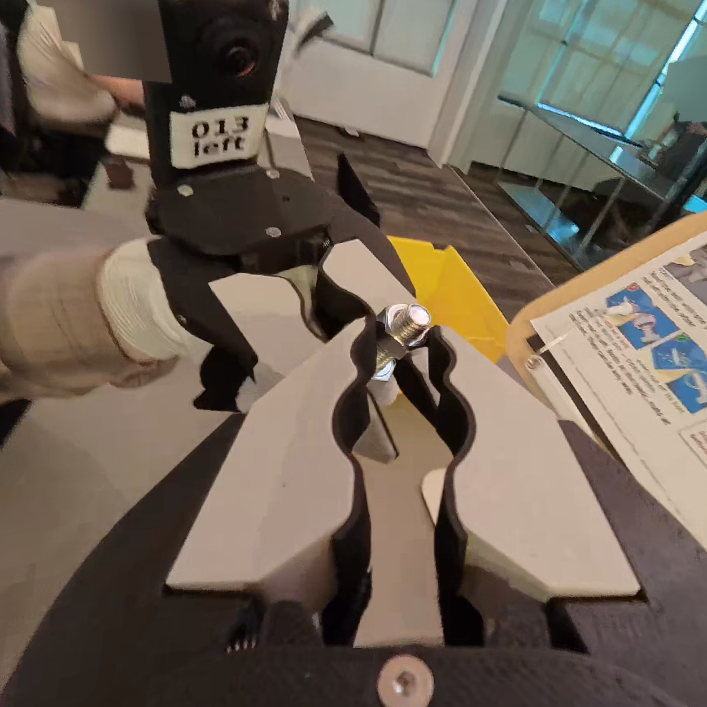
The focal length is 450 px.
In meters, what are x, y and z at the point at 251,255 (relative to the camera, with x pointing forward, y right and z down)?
(0.192, -0.039, -0.039)

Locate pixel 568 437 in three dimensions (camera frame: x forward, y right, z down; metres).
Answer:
(0.084, 0.043, 0.017)

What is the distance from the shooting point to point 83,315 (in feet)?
0.926

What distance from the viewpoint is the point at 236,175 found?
0.216 metres

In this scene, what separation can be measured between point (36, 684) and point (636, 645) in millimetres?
72

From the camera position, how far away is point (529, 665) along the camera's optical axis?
0.048 meters

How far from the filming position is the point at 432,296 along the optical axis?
695 millimetres

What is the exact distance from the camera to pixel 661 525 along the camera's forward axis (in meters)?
0.066

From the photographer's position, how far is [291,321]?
17.2 centimetres

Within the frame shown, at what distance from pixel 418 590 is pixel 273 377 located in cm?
29.9

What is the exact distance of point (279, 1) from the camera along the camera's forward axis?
15.6cm

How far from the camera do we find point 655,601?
5.6 cm

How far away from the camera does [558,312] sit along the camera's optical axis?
0.385 m

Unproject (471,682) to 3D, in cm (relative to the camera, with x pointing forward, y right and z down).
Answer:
(4.7, 1.3, 3.6)
